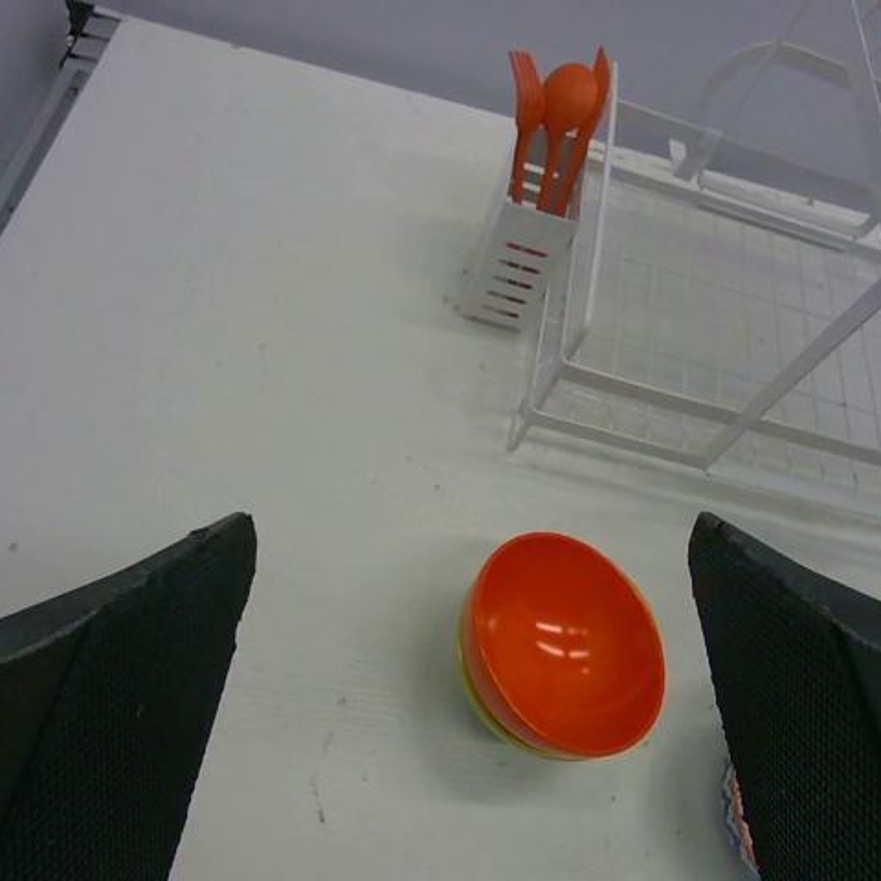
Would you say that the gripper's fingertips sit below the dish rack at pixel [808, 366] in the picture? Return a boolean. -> true
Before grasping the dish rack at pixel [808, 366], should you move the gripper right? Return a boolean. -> true
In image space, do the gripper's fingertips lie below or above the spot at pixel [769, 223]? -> below
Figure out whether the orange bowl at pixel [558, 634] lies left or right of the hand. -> right
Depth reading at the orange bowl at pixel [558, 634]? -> 38.5cm
